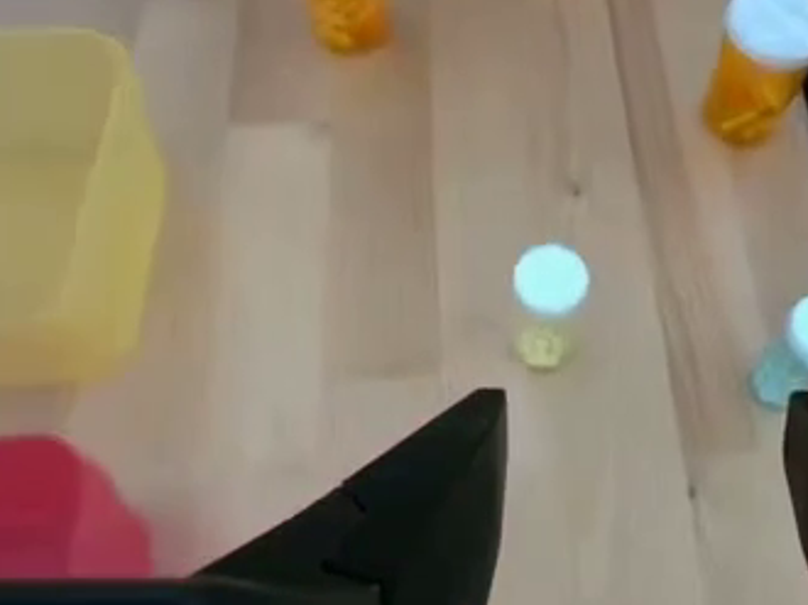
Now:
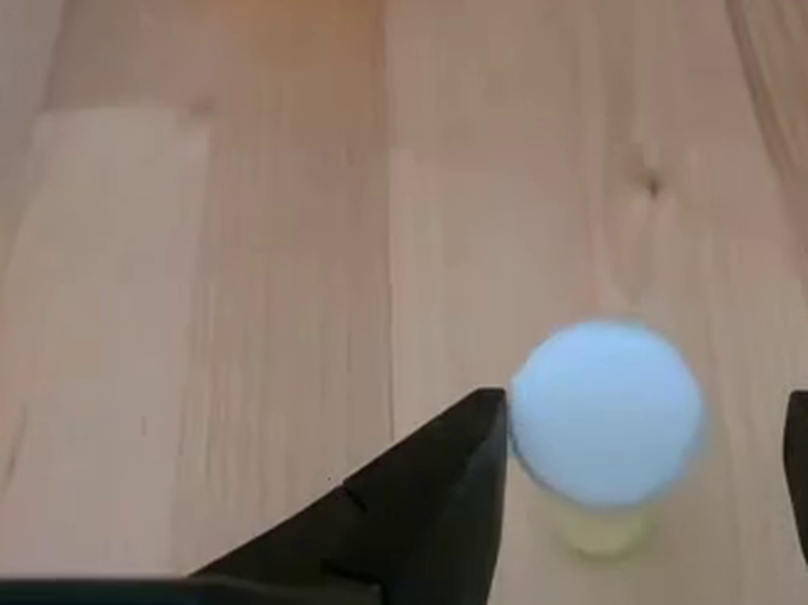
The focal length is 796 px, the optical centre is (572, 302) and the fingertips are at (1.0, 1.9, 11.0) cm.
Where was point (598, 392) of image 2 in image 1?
[548, 272]
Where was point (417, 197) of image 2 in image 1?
[449, 192]
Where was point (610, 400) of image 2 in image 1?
[553, 275]
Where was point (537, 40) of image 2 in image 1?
[516, 106]
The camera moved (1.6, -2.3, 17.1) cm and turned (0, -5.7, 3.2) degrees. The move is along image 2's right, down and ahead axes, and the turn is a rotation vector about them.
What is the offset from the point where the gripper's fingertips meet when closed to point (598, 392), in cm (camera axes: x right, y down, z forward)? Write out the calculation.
Same point in image 1: (548, 272)
Lens distortion: small
Corrected for the turn = (548, 272) rotated by (0, 5.7, -3.2) degrees = (626, 271)
Parallax in y = 271 - 392 = -121 px
Pixels from centre = 271 - 302 = -31 px
Depth = (focal length * move down - pixels from centre * move ahead) / parallax = (796 * (-2.3) - (-31) * 17.1) / (-121) = (-1830.8 - (-530.1)) / (-121) = -1300.7 / (-121) = 10.7 cm
Right of the camera = (x - centre x) * depth / focal length = (598 - 572) * 10.7 / 796 = 0.3 cm
Down from the camera = (y - centre y) * depth / focal length = (392 - 302) * 10.7 / 796 = 1.2 cm
Offset = (right, down, depth) - fingertips = (0.3, 1.2, 10.7) - (1.0, 1.9, 11.0) = (-0.7, -0.7, -0.3) cm
Would the fingertips close on that exact spot? yes
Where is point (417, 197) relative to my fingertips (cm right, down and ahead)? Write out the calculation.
Same point in image 1: (449, 192)
Lens distortion: small
Corrected for the turn = (449, 192) rotated by (0, 5.7, -3.2) degrees = (523, 198)
Parallax in x = 523 - 417 = 106 px
Pixels from centre = 523 - 572 = -49 px
Depth = (focal length * move right - pixels from centre * move ahead) / parallax = (796 * 1.6 - (-49) * 17.1) / 106 = (1273.6 - (-837.9)) / 106 = 2111.5 / 106 = 19.9 cm
Right of the camera = (x - centre x) * depth / focal length = (417 - 572) * 19.9 / 796 = -3.9 cm
Down from the camera = (y - centre y) * depth / focal length = (197 - 302) * 19.9 / 796 = -2.6 cm
Offset = (right, down, depth) - fingertips = (-3.9, -2.6, 19.9) - (1.0, 1.9, 11.0) = (-4.9, -4.5, 8.9) cm
Would the fingertips close on that exact spot? no
